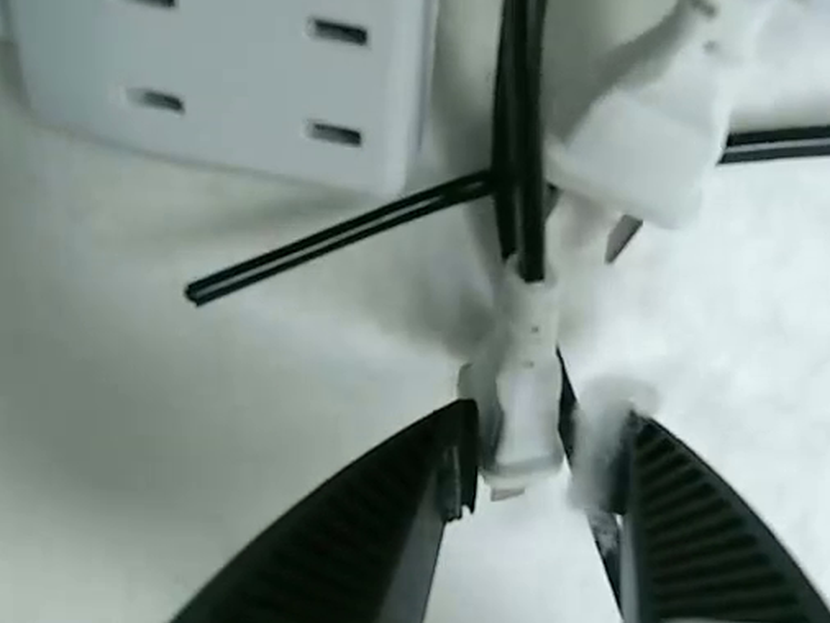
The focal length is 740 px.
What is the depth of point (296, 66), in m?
0.088
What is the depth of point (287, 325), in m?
0.128
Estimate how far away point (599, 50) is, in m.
0.103
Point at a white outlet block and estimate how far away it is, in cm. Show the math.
Location: (217, 51)
Opposite edges: (7, 2), (423, 79)
Apparent size = sqrt((423 - 7)^2 + (79 - 2)^2) = 423 px
Real size ≈ 4.9 cm
Depth = focal length * real size / apparent size = 740 * 4.9 / 423 = 8.6 cm
